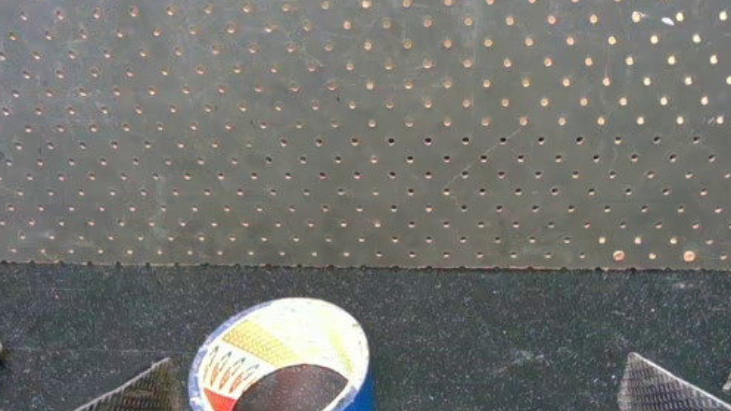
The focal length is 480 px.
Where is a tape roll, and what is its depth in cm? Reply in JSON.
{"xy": [279, 373], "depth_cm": 29.5}
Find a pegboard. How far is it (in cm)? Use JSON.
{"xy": [571, 106], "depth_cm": 31.7}
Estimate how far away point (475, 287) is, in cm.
35.7
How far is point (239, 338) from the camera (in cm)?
26.8
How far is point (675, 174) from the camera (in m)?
0.33
